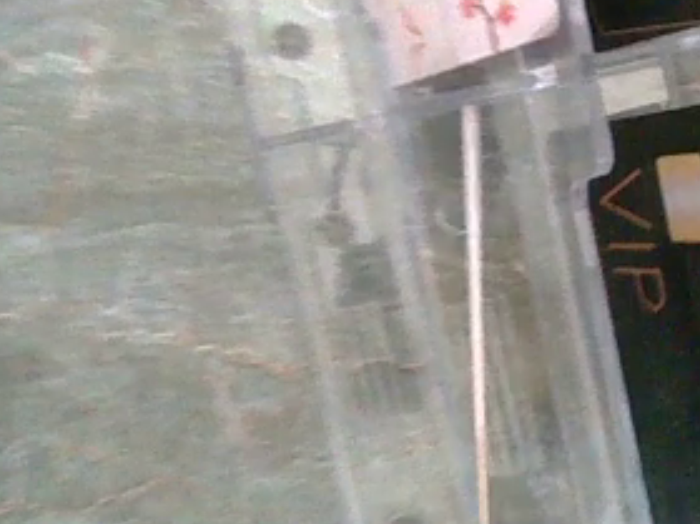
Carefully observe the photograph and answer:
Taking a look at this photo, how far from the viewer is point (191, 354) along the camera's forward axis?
19.9 centimetres

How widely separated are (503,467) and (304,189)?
0.067 m

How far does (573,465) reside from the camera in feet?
0.631

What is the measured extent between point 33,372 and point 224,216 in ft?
0.162

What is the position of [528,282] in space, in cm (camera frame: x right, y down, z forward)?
(3.4, 0.4, 18.7)

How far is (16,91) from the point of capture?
7.72 inches

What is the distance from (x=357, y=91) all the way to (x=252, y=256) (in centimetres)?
3.8

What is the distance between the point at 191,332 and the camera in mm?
199

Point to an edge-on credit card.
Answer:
(475,347)

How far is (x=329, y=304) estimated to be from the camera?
0.639 feet

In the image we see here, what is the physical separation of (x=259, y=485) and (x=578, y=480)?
0.064 meters

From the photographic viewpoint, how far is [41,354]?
0.203 metres

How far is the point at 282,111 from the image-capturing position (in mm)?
190

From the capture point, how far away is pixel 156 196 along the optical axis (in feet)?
0.642

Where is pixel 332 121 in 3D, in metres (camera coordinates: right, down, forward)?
(-0.003, -0.027, 0.190)

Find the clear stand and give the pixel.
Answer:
(355, 272)
